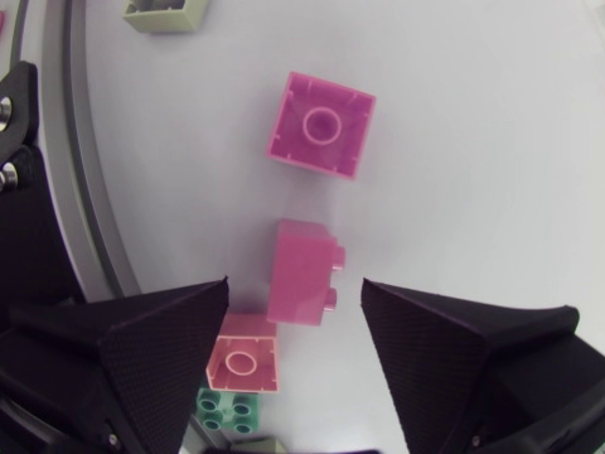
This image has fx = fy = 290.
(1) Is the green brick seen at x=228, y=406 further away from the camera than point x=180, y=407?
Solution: yes
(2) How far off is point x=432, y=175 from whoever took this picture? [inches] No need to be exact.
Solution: about 5in
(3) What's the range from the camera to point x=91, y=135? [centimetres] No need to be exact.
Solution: about 11cm
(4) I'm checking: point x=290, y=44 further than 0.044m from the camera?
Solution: yes
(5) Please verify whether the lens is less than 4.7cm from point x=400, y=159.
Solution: no
